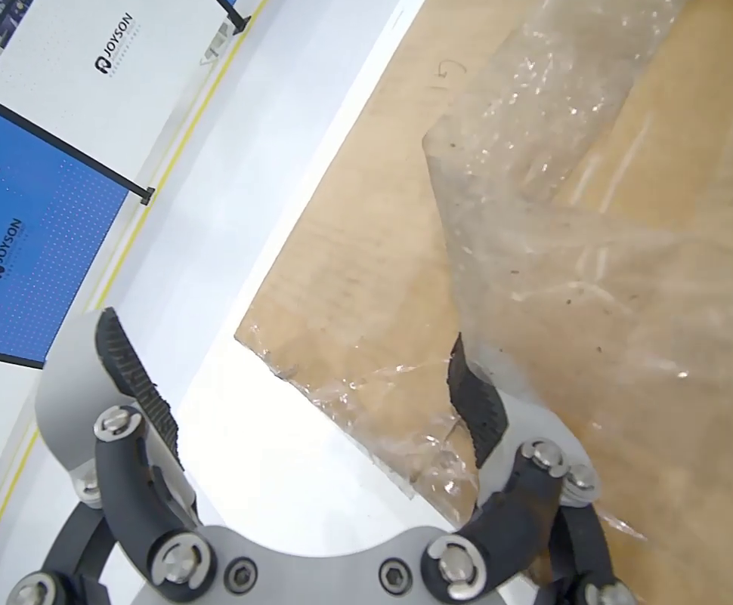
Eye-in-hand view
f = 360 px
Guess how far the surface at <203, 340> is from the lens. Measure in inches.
61.7 in
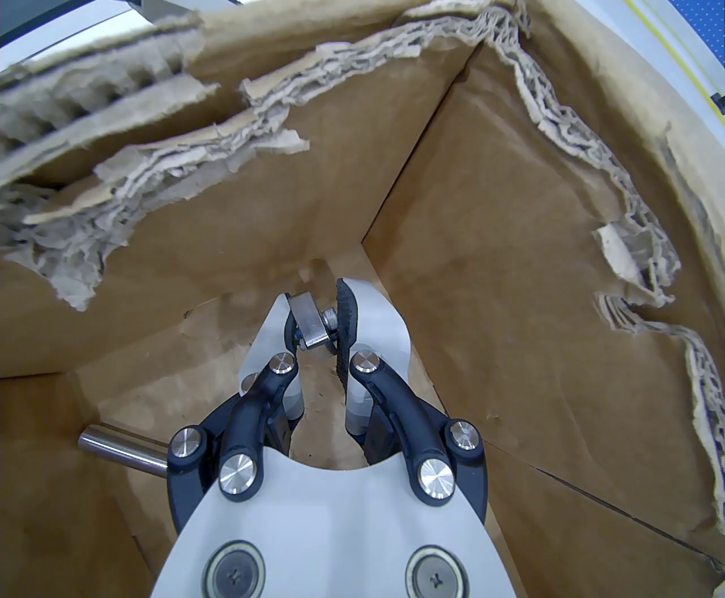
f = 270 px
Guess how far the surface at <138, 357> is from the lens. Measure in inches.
7.1 in
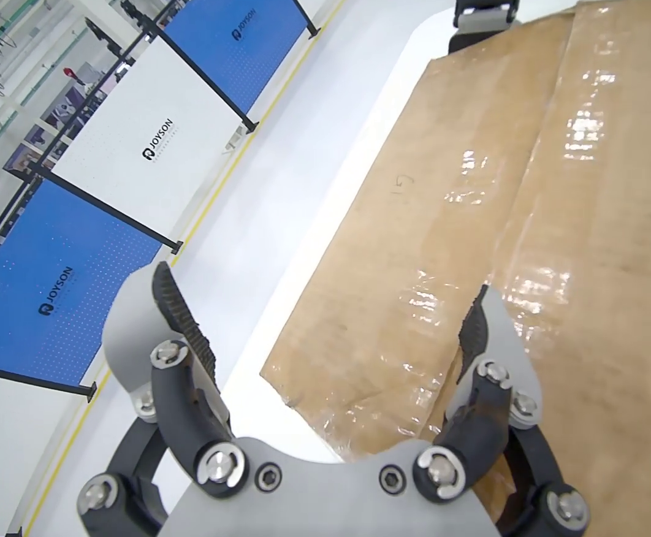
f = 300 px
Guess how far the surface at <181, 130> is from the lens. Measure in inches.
102.5 in
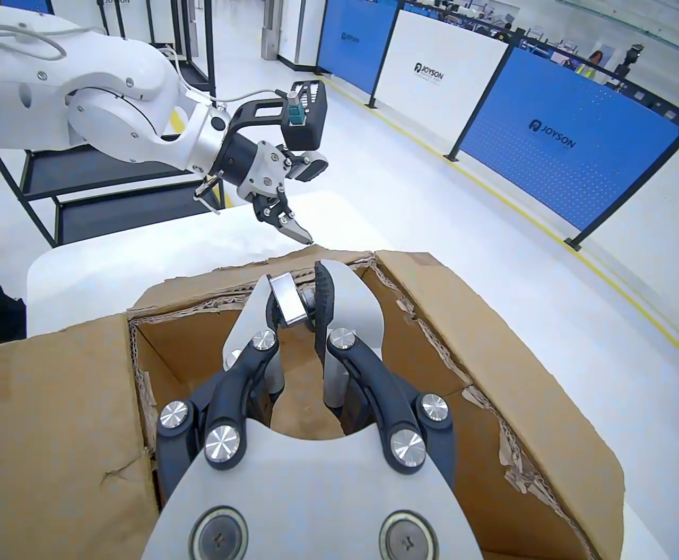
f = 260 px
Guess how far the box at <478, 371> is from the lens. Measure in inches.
8.2 in
